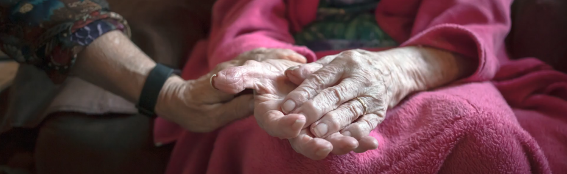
Measured from the camera, the black wristwatch near x=153, y=89 is 47.4 cm away.
Seen from the camera, of the point at x=326, y=6 and the point at x=74, y=16 the further one is the point at x=326, y=6.
Out of the point at x=434, y=39 and the point at x=528, y=23, the one further from the camera is the point at x=528, y=23.
From the black wristwatch near x=153, y=89 to the point at x=434, y=39 it is 33.7 cm.
